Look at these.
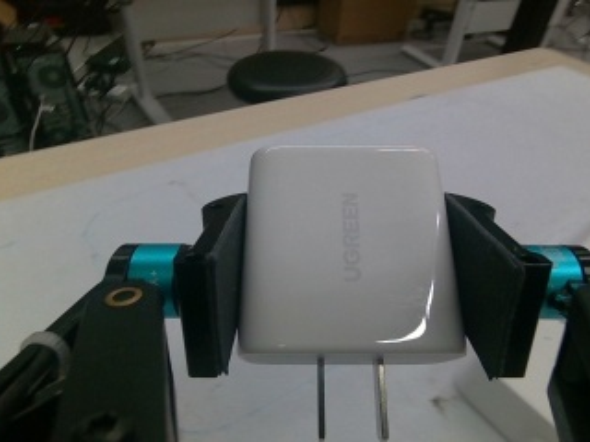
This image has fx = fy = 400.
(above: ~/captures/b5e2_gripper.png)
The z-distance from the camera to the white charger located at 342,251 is 86 millimeters.
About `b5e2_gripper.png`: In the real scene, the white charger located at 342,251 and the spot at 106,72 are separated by 2178 millimeters, point to point.
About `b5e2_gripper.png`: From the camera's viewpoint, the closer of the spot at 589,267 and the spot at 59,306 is the spot at 589,267.
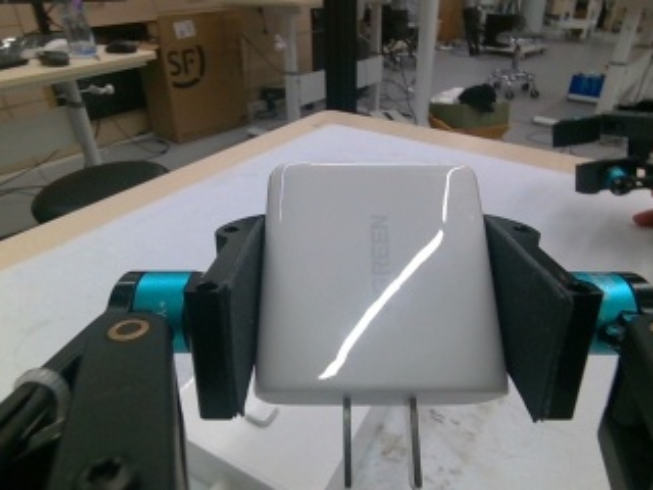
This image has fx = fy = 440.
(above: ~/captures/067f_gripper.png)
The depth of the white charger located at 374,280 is 82 millimeters.
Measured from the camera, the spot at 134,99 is 2546 millimeters away.
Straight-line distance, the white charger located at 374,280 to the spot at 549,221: 384 millimeters.
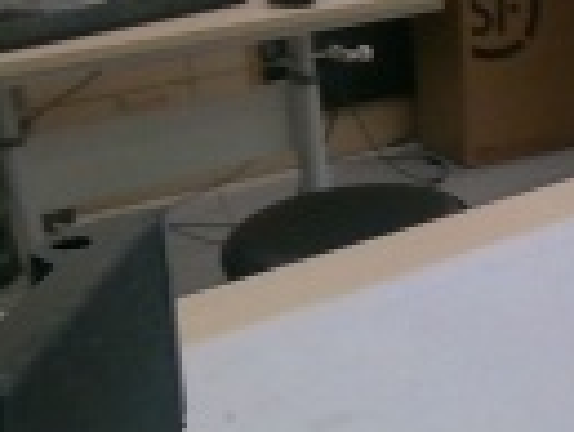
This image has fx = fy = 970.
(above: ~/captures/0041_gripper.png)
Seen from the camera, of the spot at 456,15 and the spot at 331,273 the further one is the spot at 456,15.
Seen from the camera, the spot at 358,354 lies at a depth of 401 millimeters.
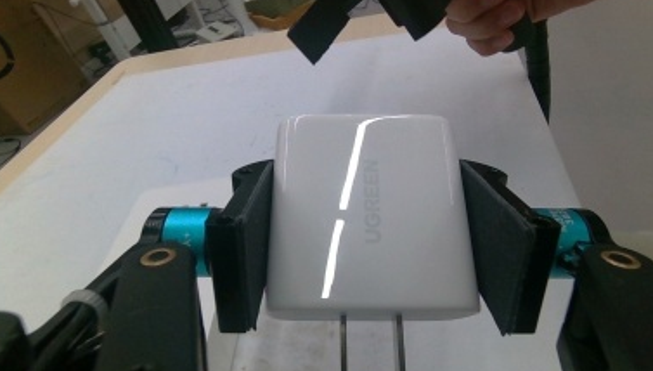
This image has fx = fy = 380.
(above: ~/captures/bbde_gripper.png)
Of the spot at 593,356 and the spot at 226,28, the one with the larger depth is the spot at 226,28.
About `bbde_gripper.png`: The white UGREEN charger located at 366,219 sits 79 millimeters from the camera.
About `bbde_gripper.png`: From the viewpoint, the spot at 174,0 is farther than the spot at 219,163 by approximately 2014 millimeters.
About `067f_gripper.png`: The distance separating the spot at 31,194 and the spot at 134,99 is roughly 826 millimeters.
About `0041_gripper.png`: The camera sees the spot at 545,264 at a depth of 464 millimeters.
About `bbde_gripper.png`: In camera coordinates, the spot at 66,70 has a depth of 2348 millimeters.
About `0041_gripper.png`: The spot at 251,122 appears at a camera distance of 2010 millimeters.
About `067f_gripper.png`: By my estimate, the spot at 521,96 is 3320 millimeters from the camera.
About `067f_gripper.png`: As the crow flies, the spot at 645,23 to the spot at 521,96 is 871 millimeters.
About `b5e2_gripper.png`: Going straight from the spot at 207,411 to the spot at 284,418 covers 35 millimeters.
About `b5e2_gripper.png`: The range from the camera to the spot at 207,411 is 179 millimeters.
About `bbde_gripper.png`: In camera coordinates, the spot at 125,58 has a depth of 2036 millimeters.
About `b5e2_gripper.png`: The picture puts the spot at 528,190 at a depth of 314 millimeters.
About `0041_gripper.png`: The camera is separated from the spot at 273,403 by 375 millimeters.
